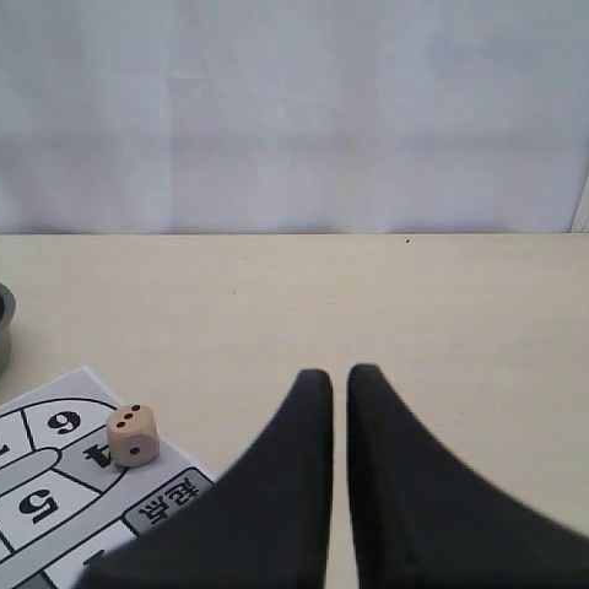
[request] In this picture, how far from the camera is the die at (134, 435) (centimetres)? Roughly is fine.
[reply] 38 centimetres
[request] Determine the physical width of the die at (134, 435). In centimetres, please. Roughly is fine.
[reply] 3 centimetres
